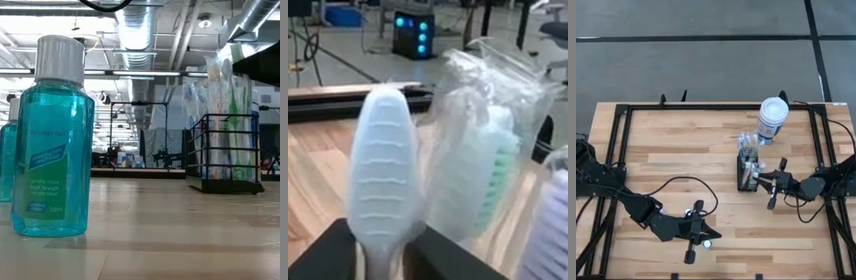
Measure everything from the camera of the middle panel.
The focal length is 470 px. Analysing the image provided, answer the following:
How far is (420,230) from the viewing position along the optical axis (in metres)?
0.096

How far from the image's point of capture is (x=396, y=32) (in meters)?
5.286

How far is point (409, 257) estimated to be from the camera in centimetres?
9.2

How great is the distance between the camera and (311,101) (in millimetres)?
730

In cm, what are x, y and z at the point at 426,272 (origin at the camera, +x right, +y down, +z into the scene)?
(0.0, 2.3, 8.3)

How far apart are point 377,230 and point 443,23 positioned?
5.804 m

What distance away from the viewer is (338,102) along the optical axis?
0.736 meters

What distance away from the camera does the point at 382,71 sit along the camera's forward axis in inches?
176.99

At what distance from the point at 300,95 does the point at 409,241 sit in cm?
67.8

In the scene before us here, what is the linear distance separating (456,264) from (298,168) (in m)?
0.474

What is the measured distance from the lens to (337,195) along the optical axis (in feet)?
1.579

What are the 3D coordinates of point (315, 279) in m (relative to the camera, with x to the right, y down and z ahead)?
(-0.018, 0.022, 0.071)

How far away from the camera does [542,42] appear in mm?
5578

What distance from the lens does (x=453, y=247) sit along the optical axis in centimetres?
8.9

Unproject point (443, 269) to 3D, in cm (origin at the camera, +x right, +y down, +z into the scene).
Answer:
(0.2, 2.2, 7.9)
